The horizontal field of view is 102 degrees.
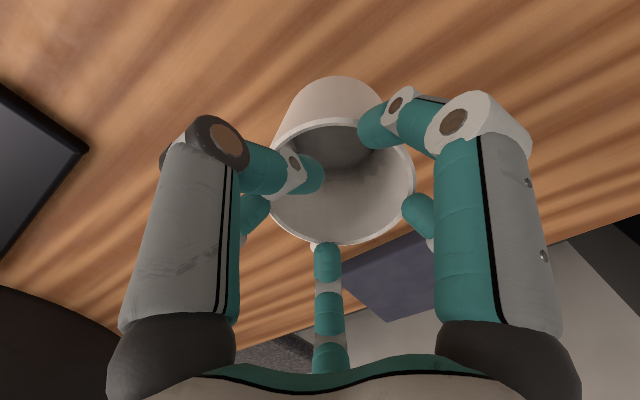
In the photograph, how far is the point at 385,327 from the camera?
67.39 inches

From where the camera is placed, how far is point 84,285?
1.713 feet

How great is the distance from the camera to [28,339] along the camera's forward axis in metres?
0.518

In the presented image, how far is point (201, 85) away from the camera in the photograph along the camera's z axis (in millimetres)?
272

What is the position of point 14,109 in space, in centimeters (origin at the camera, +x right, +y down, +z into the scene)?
(-32.5, -9.6, 27.5)

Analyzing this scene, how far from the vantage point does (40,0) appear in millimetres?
232

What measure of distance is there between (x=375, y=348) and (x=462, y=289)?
6.242 feet

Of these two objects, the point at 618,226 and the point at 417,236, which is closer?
the point at 417,236

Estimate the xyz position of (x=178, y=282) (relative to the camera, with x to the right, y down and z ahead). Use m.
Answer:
(-0.024, 0.014, 0.043)

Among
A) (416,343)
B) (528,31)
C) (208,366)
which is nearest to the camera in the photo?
(208,366)

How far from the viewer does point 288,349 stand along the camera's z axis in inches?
45.74

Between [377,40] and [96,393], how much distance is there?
899 millimetres

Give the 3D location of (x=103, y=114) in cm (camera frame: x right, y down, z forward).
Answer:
(-24.8, -9.8, 29.6)

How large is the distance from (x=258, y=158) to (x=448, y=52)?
250mm

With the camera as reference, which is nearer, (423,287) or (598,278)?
(423,287)

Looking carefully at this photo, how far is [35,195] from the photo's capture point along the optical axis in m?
0.347

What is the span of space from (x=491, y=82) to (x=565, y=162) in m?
0.152

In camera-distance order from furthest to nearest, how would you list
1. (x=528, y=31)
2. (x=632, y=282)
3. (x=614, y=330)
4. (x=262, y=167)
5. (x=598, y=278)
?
(x=598, y=278) → (x=614, y=330) → (x=632, y=282) → (x=528, y=31) → (x=262, y=167)

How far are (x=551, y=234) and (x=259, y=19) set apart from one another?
0.479m

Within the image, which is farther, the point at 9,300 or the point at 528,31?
the point at 9,300

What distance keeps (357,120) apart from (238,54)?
0.193m

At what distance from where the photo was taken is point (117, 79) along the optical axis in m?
0.271

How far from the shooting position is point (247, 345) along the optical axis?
0.671 m
